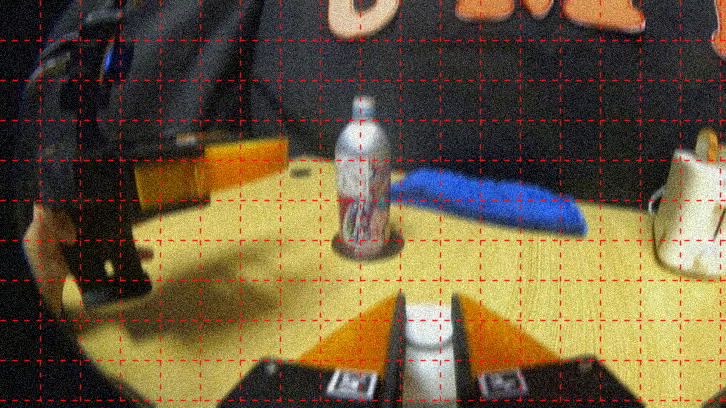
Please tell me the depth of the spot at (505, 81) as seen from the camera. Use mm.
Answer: 426 millimeters
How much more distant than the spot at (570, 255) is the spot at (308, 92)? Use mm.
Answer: 470 millimeters
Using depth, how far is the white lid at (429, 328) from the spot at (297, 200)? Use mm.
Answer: 460 millimeters
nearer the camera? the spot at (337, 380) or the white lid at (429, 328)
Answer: the spot at (337, 380)
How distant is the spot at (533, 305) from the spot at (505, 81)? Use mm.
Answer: 441 millimeters
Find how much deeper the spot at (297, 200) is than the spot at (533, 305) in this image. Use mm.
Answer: 321 millimeters
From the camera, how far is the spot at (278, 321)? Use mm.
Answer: 240 millimeters
